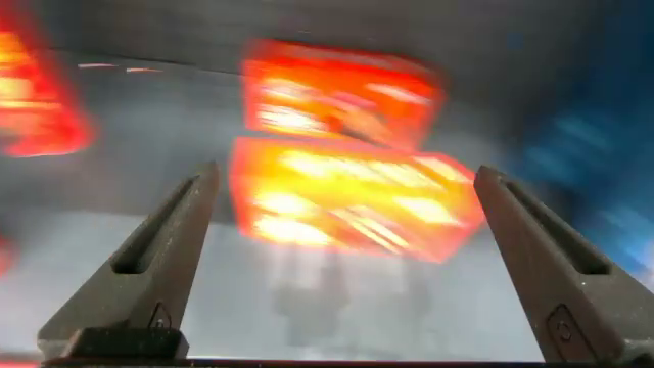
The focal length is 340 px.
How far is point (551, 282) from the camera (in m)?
0.081
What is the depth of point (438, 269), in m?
0.353
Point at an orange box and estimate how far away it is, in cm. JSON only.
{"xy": [325, 92], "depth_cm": 38.4}
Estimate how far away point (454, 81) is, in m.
0.416
